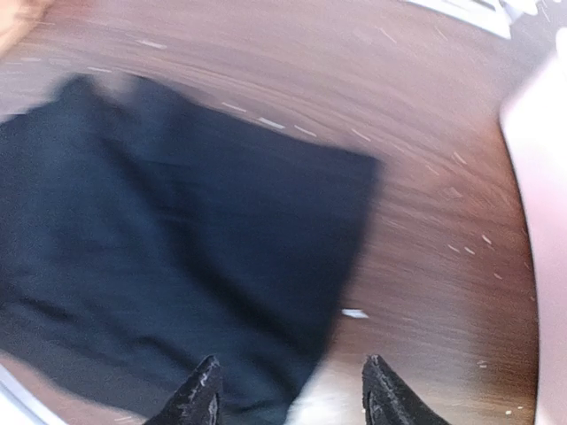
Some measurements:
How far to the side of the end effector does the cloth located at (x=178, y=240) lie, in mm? Left: 66 mm.
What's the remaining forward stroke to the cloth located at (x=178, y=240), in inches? 3.3 in.
